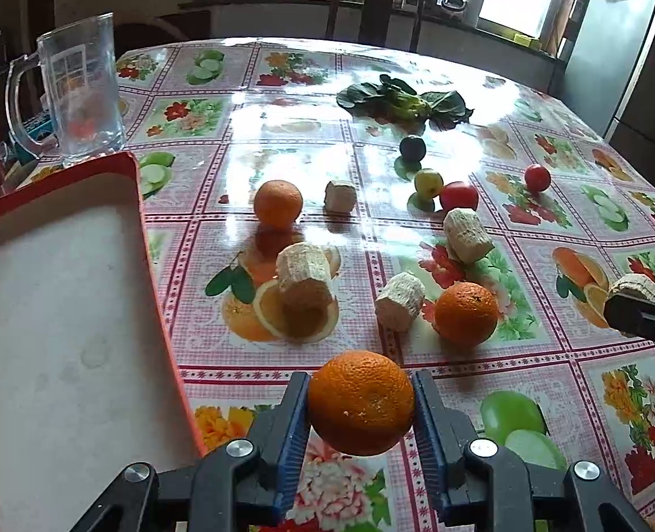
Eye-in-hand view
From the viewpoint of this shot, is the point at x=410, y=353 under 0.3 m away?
Yep
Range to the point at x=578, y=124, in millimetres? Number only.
494
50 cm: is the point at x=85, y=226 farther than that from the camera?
Nope
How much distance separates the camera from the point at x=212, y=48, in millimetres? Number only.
439
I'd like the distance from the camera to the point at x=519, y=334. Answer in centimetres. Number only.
19.6
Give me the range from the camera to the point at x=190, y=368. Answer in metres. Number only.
0.163
